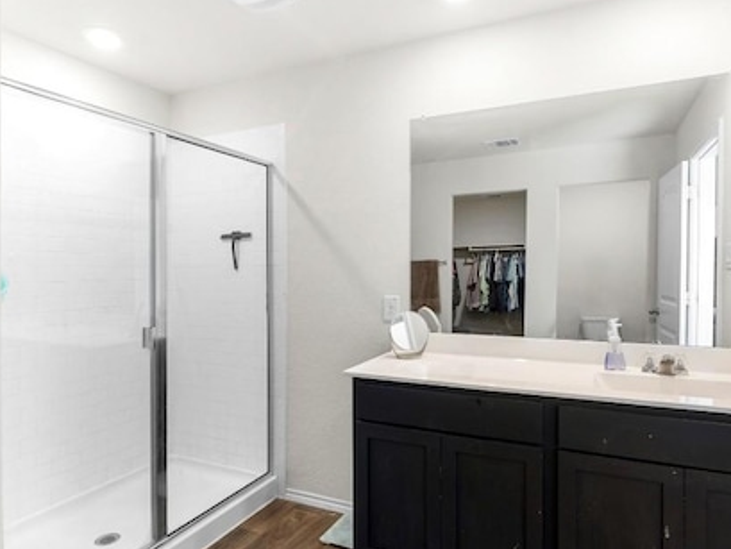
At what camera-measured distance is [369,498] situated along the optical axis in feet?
6.50

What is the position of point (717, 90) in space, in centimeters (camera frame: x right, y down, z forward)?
(141, -74, 194)

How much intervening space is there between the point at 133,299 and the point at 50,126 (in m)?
0.99

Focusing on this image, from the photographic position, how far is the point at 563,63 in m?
2.18

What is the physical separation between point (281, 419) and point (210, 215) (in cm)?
128

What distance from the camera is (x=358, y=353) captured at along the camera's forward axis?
2.61 meters

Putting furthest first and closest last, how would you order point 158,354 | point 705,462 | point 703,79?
point 158,354
point 703,79
point 705,462

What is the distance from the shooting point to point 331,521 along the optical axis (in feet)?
8.38

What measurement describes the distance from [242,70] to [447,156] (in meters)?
1.34

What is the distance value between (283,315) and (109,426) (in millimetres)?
1166

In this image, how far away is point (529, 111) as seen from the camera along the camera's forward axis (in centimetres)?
224

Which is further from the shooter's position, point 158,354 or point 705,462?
point 158,354

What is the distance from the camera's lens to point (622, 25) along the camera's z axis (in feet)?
6.82

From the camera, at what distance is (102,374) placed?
8.89 ft

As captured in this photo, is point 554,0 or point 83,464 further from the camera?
point 83,464

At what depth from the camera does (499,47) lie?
230cm

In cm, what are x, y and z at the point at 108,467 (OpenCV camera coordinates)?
(-146, 110, 275)

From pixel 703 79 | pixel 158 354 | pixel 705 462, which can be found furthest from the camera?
pixel 158 354

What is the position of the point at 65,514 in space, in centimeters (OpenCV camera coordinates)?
(-156, 125, 251)

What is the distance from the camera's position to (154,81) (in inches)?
116

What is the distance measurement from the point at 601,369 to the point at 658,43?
4.52 ft

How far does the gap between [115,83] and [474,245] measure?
89.4 inches
